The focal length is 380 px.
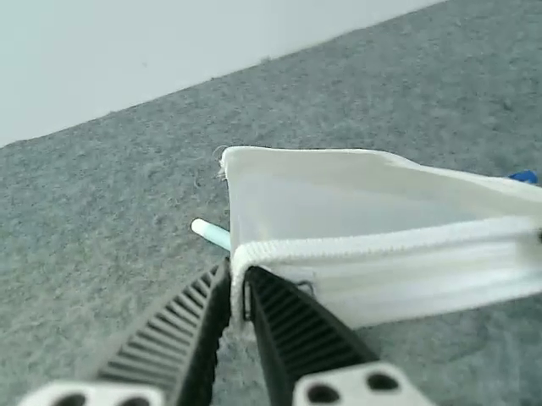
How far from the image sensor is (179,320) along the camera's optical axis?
3.77 inches

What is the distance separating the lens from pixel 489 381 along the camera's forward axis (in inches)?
6.95

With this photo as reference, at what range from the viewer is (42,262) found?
0.868 ft

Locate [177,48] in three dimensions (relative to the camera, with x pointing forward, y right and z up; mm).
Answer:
(387, -93, 158)

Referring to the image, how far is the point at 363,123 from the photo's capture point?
0.984ft

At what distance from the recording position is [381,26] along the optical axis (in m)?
0.394

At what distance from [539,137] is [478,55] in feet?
0.363

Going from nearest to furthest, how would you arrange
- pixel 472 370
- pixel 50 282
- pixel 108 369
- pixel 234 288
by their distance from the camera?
pixel 108 369, pixel 234 288, pixel 472 370, pixel 50 282

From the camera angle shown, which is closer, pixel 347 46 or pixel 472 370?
pixel 472 370

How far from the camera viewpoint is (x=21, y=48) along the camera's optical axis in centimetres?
35.3

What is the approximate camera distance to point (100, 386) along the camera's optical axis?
7.1 cm

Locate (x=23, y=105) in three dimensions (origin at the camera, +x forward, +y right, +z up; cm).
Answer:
(37.1, -23.9, 9.7)

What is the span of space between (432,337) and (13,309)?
25.0 cm

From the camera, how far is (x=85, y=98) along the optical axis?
0.384 metres

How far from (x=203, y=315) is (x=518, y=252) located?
4.64 inches

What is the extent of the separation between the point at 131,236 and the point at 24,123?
20.8 centimetres

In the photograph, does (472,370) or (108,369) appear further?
(472,370)
